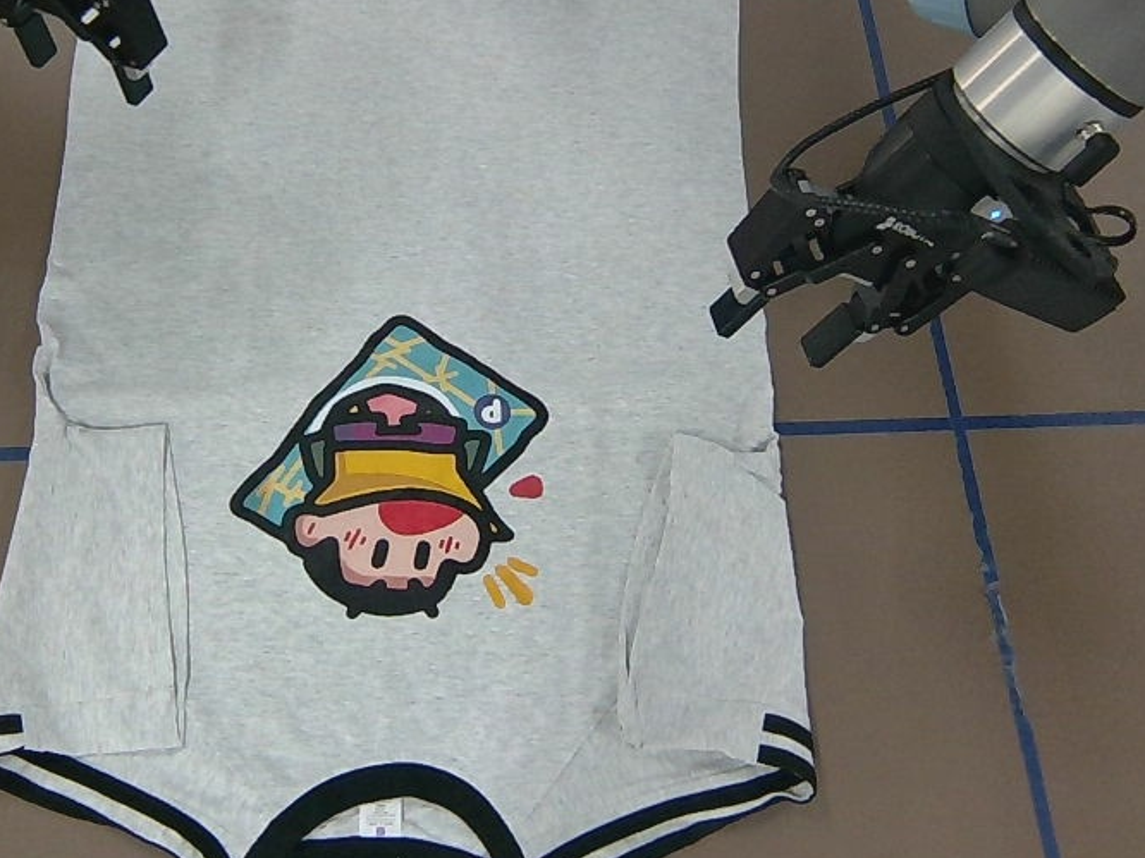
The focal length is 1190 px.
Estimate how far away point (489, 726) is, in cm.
75.3
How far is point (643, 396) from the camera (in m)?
0.85
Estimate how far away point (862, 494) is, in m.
0.84
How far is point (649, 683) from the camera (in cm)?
77.3
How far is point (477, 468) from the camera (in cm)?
82.3
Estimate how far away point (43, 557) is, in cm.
78.6
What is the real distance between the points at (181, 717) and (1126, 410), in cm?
69.9
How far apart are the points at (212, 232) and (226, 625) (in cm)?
28.8
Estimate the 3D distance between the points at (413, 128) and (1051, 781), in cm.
63.1
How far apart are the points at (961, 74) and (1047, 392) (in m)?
0.41
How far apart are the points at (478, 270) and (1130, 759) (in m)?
0.54
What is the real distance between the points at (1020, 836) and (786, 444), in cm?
27.9
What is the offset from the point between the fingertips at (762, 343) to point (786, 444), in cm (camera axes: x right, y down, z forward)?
5.3, 7.9, 15.3
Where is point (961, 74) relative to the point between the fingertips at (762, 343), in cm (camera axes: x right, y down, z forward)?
6.7, -13.4, -11.8
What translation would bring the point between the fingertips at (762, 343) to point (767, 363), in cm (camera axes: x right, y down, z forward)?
4.7, 2.4, 18.4
